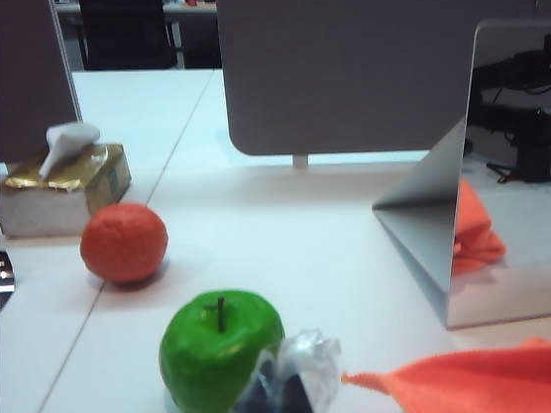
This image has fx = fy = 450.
From the end effector fingertips to the green apple it is nineteen centimetres.
The forward distance from the fingertips along the approach axis to the orange ball is twenty-six centimetres.
Moving straight along its axis, the tool tip reaches the level of the orange fabric at x=541, y=387 after twelve centimetres.
For the fingers to line up with the orange fabric at x=541, y=387, the hand should shift fourteen centimetres right.
The lateral shift required before the jaws line up with the orange ball is sixteen centimetres left.
